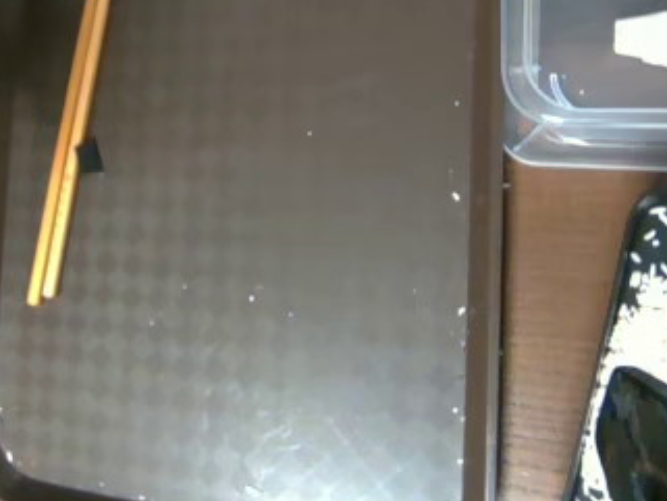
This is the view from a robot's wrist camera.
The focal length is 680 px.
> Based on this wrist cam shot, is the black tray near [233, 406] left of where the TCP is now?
yep
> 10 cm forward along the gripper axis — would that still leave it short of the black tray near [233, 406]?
yep
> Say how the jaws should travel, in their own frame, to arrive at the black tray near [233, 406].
1.4 cm left / 18.0 cm down / 19.5 cm forward
